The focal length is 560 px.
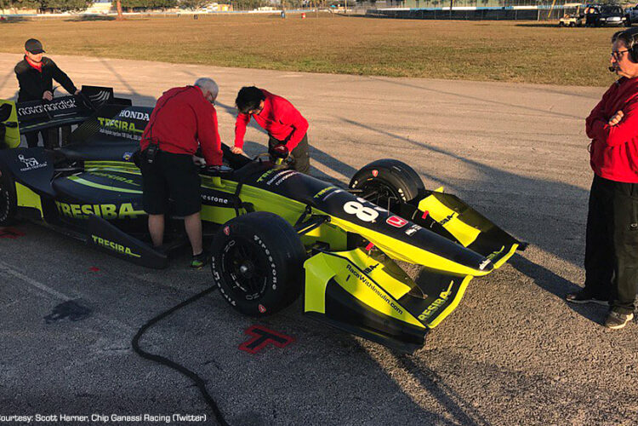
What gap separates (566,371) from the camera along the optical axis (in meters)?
3.77

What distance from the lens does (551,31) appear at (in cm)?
4281

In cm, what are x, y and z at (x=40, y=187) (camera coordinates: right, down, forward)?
(-303, -27, 607)

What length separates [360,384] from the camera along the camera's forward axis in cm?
367

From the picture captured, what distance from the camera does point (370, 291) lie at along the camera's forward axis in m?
3.89

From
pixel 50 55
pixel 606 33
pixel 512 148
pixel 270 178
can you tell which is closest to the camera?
pixel 270 178

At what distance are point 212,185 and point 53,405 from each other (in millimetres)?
2455

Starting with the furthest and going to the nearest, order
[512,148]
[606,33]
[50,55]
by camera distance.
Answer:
[606,33] > [50,55] > [512,148]

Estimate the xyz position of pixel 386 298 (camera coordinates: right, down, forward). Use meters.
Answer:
(0.47, 0.59, 3.85)

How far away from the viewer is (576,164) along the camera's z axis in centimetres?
895

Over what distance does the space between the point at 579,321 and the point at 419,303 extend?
1379 millimetres

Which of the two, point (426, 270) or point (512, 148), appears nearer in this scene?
point (426, 270)

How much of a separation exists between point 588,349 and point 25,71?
8398 millimetres

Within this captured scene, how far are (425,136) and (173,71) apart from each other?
48.9 ft

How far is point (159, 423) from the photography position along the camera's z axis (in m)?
3.36

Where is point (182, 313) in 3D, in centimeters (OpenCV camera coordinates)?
(-112, 83, 459)

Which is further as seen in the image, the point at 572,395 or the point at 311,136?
the point at 311,136

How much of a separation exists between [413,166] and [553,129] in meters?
4.28

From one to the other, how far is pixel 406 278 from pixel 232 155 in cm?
234

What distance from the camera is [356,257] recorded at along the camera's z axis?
429 centimetres

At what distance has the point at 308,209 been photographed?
4.87 meters

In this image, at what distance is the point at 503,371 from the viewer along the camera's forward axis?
12.4 ft

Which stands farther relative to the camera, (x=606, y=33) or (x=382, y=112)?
(x=606, y=33)
